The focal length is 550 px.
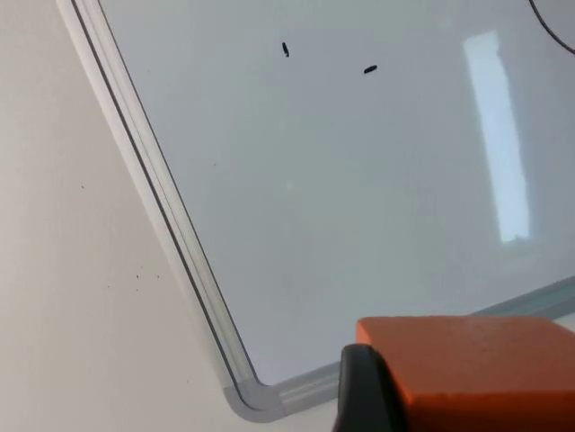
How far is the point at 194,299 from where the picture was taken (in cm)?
26.8

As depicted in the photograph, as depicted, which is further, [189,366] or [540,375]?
[189,366]

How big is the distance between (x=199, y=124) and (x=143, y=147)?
0.03 m

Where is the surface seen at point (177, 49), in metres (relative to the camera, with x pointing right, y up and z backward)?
(-0.051, 0.079, -0.249)

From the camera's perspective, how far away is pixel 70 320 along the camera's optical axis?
0.27 m

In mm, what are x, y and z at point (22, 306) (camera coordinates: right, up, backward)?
(-130, -39, -270)

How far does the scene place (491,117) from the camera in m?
0.25

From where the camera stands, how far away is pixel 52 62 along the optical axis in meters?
0.25

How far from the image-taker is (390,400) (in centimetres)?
8.9

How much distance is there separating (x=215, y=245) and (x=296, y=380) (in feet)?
0.26

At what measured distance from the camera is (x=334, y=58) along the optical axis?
0.817 ft

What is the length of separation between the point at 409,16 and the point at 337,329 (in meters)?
0.15

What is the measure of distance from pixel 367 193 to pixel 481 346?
0.15 meters

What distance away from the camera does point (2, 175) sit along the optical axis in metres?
0.26

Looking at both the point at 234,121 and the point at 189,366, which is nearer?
the point at 234,121

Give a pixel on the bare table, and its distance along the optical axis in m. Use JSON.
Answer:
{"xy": [73, 298], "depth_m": 0.270}

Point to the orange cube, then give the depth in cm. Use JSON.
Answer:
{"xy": [476, 373], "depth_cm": 10.3}

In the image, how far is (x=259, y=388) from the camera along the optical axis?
0.27m

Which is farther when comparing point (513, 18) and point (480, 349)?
point (513, 18)
